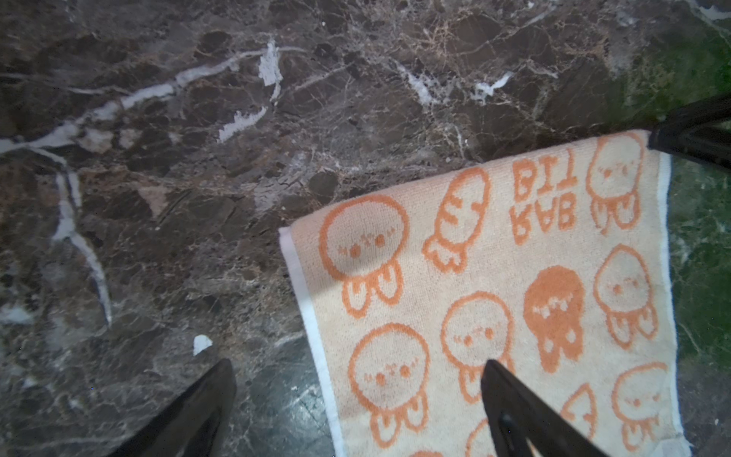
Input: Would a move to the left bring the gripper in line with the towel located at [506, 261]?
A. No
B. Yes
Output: A. No
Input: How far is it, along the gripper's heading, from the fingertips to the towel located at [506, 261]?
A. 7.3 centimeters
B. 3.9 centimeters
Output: A. 7.3 centimeters
